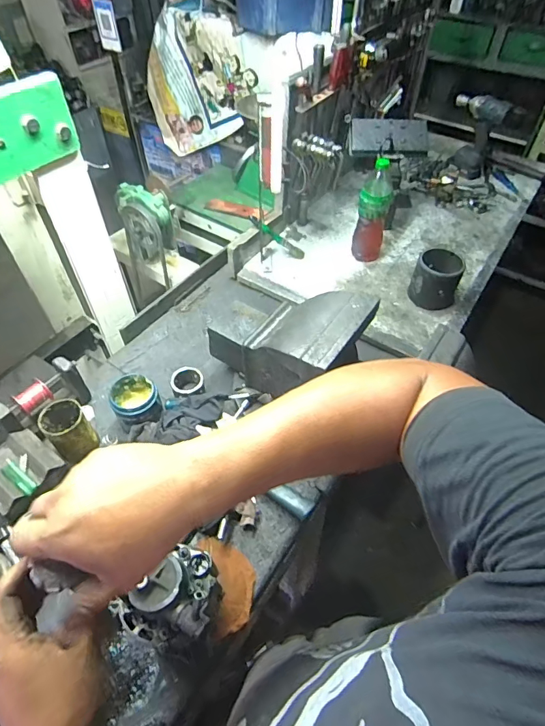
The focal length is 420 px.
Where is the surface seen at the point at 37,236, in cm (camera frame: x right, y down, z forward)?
(-64.0, -34.4, 115.7)

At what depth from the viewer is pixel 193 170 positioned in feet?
6.13

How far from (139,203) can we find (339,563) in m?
1.45

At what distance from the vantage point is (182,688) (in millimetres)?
617

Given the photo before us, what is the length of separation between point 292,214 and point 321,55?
0.40 meters

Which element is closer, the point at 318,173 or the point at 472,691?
the point at 472,691

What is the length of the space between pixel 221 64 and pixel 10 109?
39.29 inches

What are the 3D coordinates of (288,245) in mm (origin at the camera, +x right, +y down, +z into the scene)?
(45, -333, 1200)

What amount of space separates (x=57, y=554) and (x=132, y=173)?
6.997ft

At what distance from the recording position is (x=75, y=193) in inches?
34.54

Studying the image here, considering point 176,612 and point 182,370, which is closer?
point 176,612

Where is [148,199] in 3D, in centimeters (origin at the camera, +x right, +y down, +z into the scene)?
(-34.6, -45.9, 118.9)

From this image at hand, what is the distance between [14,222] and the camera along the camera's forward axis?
1.09 metres

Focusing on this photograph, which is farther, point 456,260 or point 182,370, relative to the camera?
point 456,260

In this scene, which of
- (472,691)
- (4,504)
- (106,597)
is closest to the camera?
(472,691)

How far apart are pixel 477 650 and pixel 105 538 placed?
0.24 m

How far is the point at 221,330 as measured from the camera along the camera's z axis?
86.9cm

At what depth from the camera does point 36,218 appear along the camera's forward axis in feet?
3.68

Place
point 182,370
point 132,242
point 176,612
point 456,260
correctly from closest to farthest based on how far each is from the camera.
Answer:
point 176,612, point 182,370, point 456,260, point 132,242

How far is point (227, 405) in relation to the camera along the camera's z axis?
0.92m

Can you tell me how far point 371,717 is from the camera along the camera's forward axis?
0.811 ft

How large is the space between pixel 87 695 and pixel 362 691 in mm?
219

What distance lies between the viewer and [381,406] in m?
0.36
